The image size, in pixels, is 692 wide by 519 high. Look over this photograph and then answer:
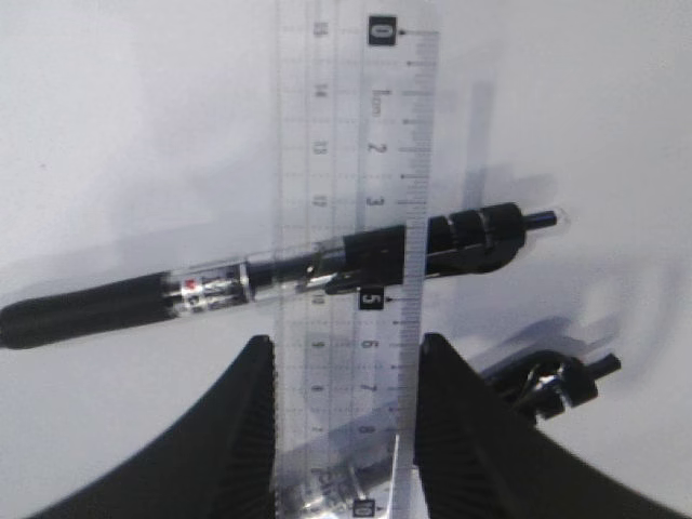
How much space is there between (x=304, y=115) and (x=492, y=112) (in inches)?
1.77

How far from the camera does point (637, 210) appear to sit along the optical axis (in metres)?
0.136

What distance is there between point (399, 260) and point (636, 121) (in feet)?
0.220

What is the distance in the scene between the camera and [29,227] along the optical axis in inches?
4.99

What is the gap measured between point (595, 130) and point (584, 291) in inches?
1.64

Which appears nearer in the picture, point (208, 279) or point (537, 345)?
point (208, 279)

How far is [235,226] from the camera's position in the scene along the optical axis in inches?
5.12

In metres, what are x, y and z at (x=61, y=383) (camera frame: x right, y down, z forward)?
(-0.073, 0.037, 0.137)

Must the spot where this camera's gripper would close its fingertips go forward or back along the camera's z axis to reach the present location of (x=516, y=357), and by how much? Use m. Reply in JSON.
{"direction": "forward", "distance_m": 0.022}

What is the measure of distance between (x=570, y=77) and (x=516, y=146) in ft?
0.065

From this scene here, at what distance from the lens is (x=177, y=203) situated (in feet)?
0.419

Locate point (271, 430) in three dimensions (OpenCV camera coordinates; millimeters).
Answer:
(-15, 38, 105)

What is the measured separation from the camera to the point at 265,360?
10.2 centimetres

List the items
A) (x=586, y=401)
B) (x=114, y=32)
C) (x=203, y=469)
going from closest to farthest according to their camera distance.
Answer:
(x=203, y=469) < (x=114, y=32) < (x=586, y=401)

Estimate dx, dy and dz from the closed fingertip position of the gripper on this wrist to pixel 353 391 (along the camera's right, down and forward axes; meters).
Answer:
(0.002, 0.014, 0.015)

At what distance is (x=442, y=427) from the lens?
0.299ft

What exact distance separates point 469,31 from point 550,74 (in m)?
0.022

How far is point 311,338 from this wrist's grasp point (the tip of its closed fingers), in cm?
1.4

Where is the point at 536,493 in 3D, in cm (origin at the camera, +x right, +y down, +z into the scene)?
(2.2, 3.0, 6.3)

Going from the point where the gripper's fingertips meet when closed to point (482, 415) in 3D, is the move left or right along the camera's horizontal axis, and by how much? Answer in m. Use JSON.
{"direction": "right", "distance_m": 0.022}

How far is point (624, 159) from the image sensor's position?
0.133 metres

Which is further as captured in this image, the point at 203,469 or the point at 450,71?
the point at 450,71

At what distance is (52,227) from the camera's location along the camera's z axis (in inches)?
5.01

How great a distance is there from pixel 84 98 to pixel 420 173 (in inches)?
3.10

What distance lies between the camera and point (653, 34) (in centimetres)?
12.6

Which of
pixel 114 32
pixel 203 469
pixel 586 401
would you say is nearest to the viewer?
pixel 203 469
